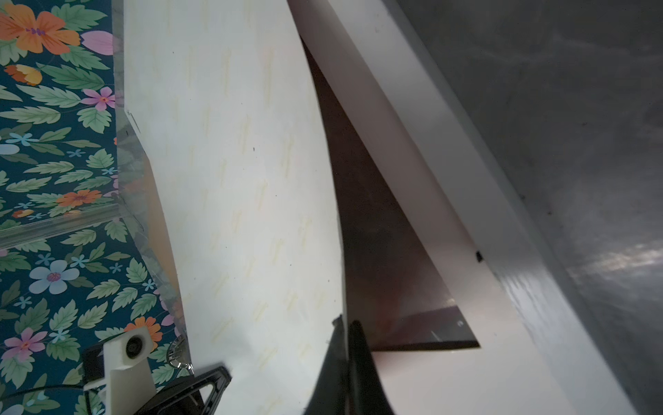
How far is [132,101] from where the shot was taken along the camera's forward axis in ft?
1.028

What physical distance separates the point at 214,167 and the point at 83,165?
2.105ft

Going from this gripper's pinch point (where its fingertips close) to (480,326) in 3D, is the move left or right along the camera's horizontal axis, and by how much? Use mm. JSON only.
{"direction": "right", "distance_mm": 69}

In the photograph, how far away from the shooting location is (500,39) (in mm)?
90

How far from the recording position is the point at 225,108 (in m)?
0.170

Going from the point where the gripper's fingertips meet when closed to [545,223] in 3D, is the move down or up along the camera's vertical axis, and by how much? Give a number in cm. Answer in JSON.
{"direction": "up", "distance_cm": 4.1}

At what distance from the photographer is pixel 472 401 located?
0.128 meters

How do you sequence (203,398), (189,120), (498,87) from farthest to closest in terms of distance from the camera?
(203,398)
(189,120)
(498,87)

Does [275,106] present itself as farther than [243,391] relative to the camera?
No

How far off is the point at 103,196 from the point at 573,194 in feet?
3.359

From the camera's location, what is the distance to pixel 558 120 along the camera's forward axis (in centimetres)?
8.7

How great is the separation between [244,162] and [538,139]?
168 mm

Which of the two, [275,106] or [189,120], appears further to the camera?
[189,120]

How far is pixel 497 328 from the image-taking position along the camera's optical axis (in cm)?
11.2

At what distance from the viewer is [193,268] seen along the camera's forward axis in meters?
0.274

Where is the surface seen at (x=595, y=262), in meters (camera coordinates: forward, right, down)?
(0.092, 0.099, 0.023)

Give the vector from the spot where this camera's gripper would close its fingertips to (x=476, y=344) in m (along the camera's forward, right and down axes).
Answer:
(0.028, 0.070, 0.021)

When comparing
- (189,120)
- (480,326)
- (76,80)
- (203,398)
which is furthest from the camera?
(76,80)

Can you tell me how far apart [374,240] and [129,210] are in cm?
77.6

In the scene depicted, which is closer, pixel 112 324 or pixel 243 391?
pixel 243 391

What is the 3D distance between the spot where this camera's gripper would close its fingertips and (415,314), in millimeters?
77

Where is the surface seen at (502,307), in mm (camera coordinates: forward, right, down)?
(109, 73, 47)

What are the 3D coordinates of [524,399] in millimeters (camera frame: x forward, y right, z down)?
(111, 86, 89)

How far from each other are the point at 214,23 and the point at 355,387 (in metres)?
0.200

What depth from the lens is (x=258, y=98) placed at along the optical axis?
14.2cm

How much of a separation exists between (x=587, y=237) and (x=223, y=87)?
216 mm

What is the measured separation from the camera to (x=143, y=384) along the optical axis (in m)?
0.243
